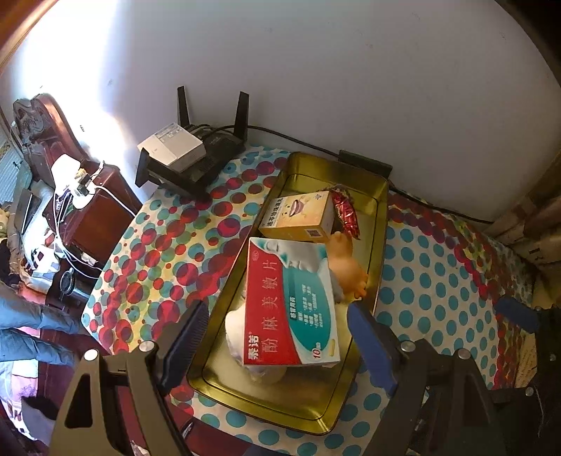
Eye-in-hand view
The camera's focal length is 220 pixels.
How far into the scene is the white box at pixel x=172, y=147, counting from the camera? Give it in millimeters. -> 332
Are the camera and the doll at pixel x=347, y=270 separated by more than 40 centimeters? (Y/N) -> N
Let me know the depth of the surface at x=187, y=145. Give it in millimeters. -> 330
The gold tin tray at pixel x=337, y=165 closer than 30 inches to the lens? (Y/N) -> Y
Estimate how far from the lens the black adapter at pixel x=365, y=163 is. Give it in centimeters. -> 33.3
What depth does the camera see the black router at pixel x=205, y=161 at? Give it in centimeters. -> 34.8
